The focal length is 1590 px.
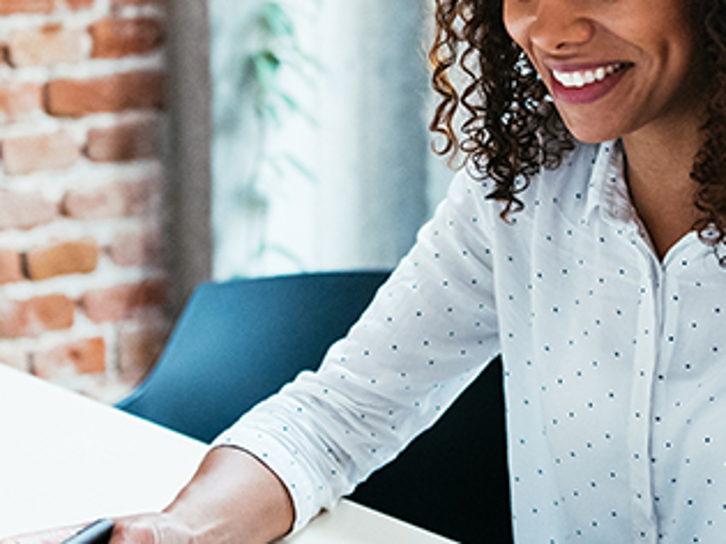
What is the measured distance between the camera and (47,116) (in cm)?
275

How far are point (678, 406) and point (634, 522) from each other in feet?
0.36

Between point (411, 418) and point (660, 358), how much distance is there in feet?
0.80

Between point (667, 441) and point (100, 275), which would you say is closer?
point (667, 441)

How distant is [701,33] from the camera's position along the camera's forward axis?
3.94 feet

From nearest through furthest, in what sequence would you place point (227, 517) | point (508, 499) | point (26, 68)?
1. point (227, 517)
2. point (508, 499)
3. point (26, 68)

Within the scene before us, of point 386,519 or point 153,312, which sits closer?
point 386,519

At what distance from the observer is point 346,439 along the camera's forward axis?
4.33 ft

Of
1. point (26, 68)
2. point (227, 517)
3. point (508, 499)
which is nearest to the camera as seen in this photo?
point (227, 517)

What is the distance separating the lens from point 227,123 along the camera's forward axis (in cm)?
282

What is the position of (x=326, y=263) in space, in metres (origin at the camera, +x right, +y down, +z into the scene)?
(-0.07, -0.01, 2.93)

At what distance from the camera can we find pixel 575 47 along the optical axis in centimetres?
120

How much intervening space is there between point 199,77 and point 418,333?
1.52 m

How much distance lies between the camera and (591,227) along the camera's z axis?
4.32 feet

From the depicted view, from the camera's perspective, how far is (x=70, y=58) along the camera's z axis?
2765 mm

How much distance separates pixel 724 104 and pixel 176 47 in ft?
5.91

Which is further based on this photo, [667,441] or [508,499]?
[508,499]

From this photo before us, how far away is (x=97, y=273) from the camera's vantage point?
9.39ft

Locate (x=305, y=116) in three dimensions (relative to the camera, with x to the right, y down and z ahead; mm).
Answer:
(-103, -278, 2865)

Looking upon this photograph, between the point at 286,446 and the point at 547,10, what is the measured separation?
394 mm

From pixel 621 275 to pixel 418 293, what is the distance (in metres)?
0.20

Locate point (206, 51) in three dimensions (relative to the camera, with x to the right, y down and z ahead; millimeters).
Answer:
(-272, -381, 2783)

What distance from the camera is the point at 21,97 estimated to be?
107 inches
